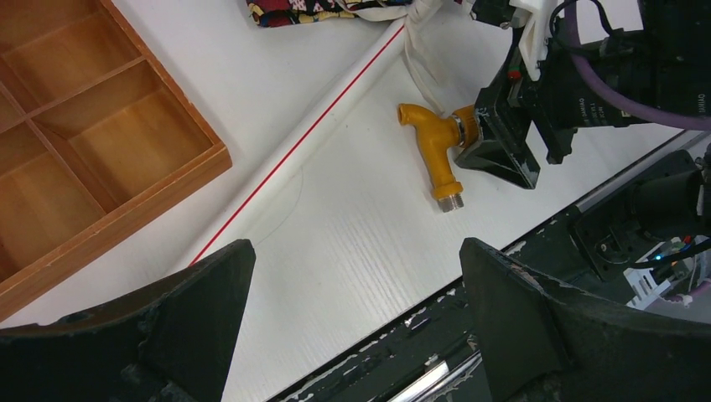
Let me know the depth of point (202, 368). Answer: 10.1 cm
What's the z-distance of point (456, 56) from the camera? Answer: 37.7 cm
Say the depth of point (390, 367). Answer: 30.3 cm
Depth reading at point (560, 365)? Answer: 7.7 cm
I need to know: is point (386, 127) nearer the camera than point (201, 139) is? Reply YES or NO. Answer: NO
